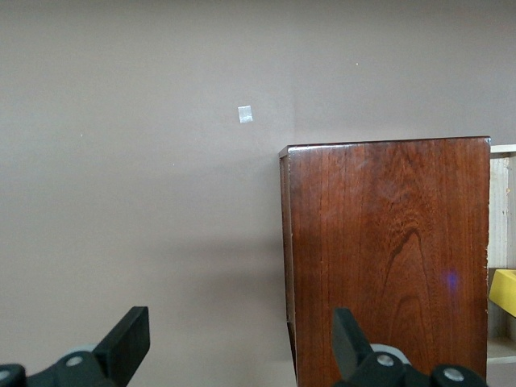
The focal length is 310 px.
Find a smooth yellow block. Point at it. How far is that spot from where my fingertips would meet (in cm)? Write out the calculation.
Where the fingertips would meet: pixel (240, 315), depth ≈ 16.4 cm
Smooth yellow block: pixel (502, 294), depth ≈ 45.4 cm
Forward = object depth - fingertip depth = 45.4 - 16.4 = 29.0 cm
Right of the fingertips ≈ 36.5 cm
Down from the fingertips ≈ 8.1 cm
Total distance = √(forward² + right² + down²) = √(29.0² + 36.5² + 8.1²) = 47.3 cm
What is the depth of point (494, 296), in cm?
46.7
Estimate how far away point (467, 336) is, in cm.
41.7
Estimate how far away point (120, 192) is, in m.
0.606
